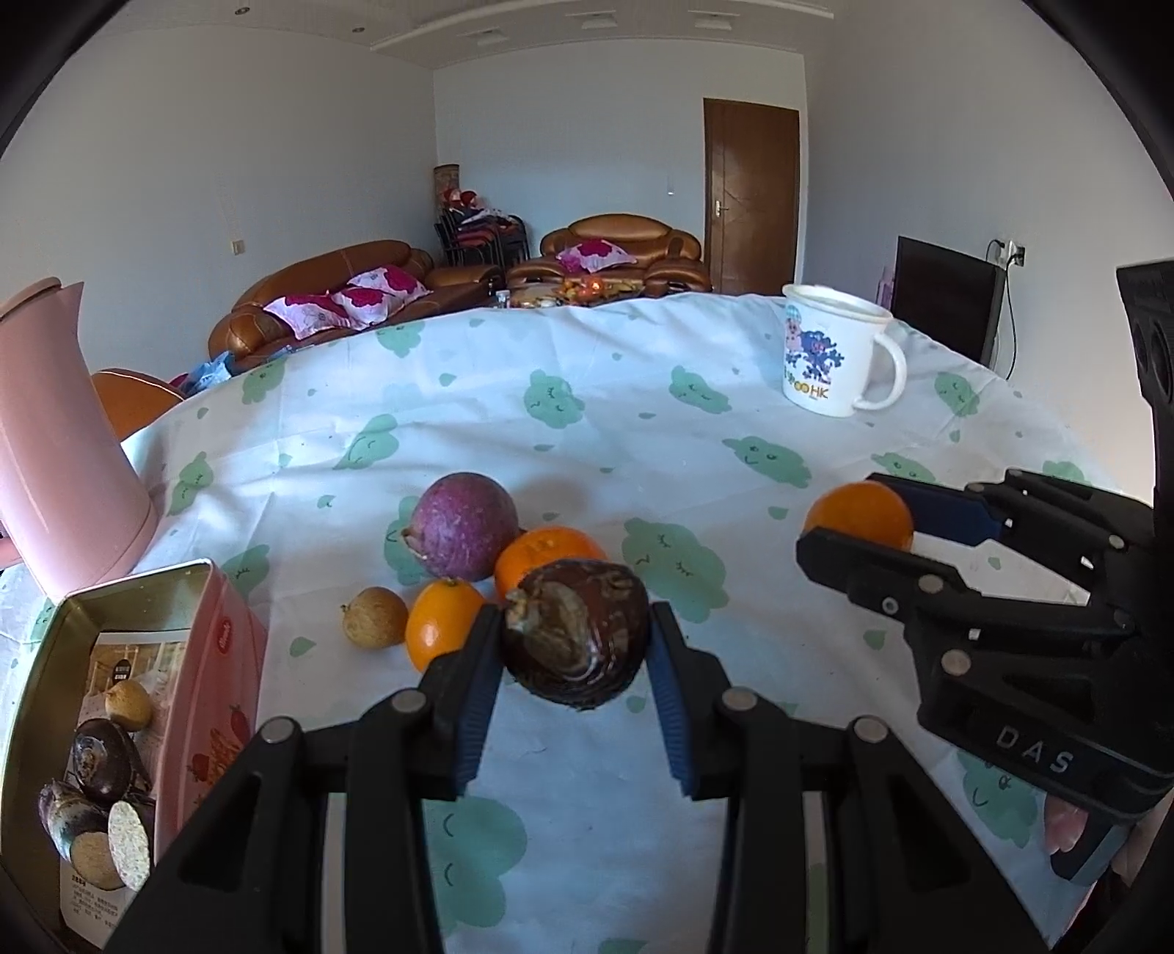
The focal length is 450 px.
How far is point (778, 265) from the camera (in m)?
3.447
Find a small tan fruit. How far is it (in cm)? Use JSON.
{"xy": [376, 614], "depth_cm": 16.3}
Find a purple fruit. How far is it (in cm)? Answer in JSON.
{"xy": [458, 531], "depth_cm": 17.5}
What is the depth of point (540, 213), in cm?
358.5
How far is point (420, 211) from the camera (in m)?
3.358
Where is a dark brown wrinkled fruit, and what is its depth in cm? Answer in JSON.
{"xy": [577, 617], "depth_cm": 10.3}
